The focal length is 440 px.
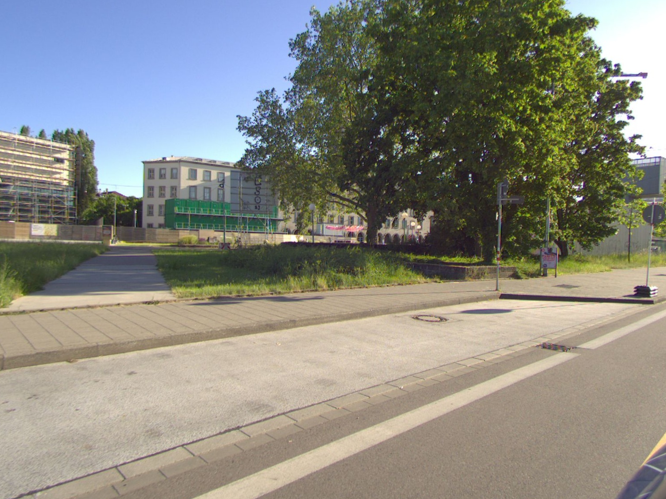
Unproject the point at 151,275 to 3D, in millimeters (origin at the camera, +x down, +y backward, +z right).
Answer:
(735, -12939, -5477)

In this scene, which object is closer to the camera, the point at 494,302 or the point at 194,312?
the point at 194,312

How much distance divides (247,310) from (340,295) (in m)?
3.24

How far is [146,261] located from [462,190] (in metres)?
13.8

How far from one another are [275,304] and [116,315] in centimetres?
306

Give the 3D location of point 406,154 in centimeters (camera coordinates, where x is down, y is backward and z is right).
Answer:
(-396, -1926, 314)

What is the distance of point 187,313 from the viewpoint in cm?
744

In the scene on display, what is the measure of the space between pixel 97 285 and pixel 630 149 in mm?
35981

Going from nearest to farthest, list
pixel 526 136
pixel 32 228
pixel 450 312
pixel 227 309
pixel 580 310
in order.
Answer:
pixel 227 309 → pixel 450 312 → pixel 580 310 → pixel 526 136 → pixel 32 228

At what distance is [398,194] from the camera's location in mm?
21556

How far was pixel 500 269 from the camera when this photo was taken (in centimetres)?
1755

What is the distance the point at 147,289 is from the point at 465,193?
46.5 ft

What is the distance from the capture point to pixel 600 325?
9.29m

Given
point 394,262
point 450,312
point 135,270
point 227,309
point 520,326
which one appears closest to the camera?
point 227,309

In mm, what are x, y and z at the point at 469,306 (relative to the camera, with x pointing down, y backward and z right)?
(1343, -11158, 3350)

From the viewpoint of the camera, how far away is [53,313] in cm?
689

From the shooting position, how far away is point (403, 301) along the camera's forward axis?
34.1 feet

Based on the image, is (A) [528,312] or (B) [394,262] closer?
(A) [528,312]

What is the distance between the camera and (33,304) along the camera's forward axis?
7283mm

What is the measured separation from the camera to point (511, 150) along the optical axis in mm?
19291

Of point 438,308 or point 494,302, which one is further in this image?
point 494,302

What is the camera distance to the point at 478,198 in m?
21.7

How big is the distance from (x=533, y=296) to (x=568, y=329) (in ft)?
16.7
